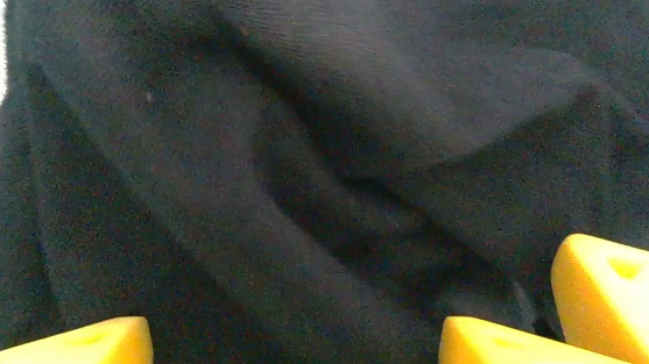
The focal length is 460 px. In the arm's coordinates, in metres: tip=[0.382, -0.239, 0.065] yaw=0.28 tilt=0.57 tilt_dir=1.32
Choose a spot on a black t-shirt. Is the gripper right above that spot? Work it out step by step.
Black t-shirt: pixel (304, 123)
Going straight down, the gripper lands at: (291, 339)
Offset right in the picture: about 0.003 m
Offset up in the picture: about 0.046 m
Picture right, in the arm's axes = (cos(yaw), sin(yaw)) = (cos(0.28), sin(0.28)) = (0.961, 0.276)
Picture up, in the arm's axes = (-sin(yaw), cos(yaw)) = (-0.276, 0.961)
Move = offset right * picture right + offset up * picture up = 0.003 * (0.961, 0.276) + 0.046 * (-0.276, 0.961) = (-0.010, 0.045) m
Target = tip + move = (0.382, -0.239) + (-0.010, 0.045) = (0.372, -0.194) m
Distance to move = sqrt((-0.010)^2 + 0.045^2) = 0.046 m
Lined up (within 0.02 m)? 0.046 >= 0.02, so no
